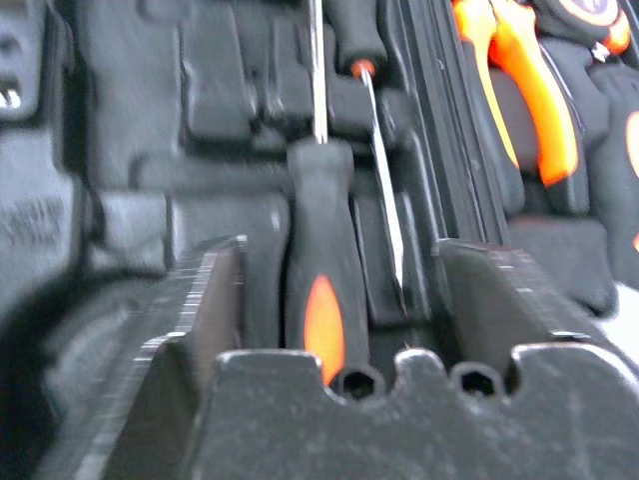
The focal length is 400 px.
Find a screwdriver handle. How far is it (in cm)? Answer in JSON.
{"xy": [324, 322], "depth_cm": 11.0}
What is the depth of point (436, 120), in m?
0.144
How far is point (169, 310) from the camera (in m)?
0.067
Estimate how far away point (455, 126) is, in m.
0.147
